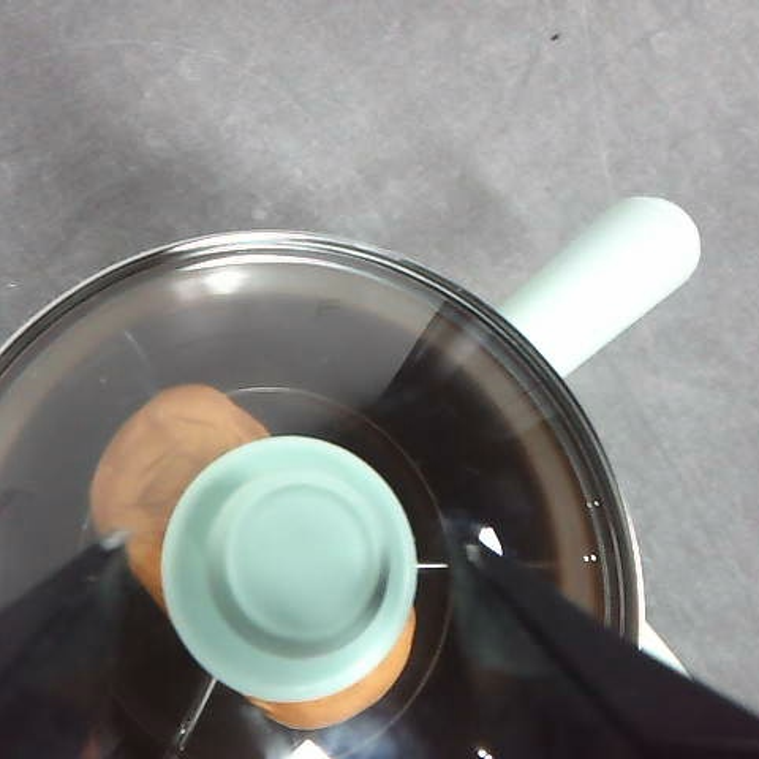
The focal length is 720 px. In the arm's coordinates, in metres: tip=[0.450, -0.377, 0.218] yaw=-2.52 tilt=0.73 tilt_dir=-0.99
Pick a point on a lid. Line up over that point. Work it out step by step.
Lid: at (269, 505)
Going straight down, the gripper lands at: (294, 552)
Error right in the image ~ -0.004 m
Error up in the image ~ 0.007 m
Image right, in the arm's axes = (cos(yaw), sin(yaw)) = (cos(-2.52), sin(-2.52)) = (-0.813, -0.582)
Image up, in the arm's axes = (-sin(yaw), cos(yaw)) = (0.582, -0.813)
Move = error right * image right + error up * image up = -0.004 * (-0.813, -0.582) + 0.007 * (0.582, -0.813) = (0.007, -0.003) m
Goal = tip + move = (0.450, -0.377) + (0.007, -0.003) = (0.457, -0.380) m
Length of the move = sqrt(0.007**2 + (-0.003)**2) = 0.008 m
Lined up before moving (within 0.02 m)? 0.008 < 0.02, so yes
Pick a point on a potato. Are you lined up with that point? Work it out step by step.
Potato: at (166, 476)
Going straight down, the gripper lands at: (294, 552)
Error right in the image ~ -0.028 m
Error up in the image ~ 0.023 m
Image right, in the arm's axes = (cos(yaw), sin(yaw)) = (cos(-2.52), sin(-2.52)) = (-0.813, -0.582)
Image up, in the arm's axes = (-sin(yaw), cos(yaw)) = (0.582, -0.813)
Move = error right * image right + error up * image up = -0.028 * (-0.813, -0.582) + 0.023 * (0.582, -0.813) = (0.036, -0.002) m
Goal = tip + move = (0.450, -0.377) + (0.036, -0.002) = (0.486, -0.379) m
Length of the move = sqrt(0.036**2 + (-0.002)**2) = 0.036 m
Lined up (within 0.02 m)? 0.036 >= 0.02, so no
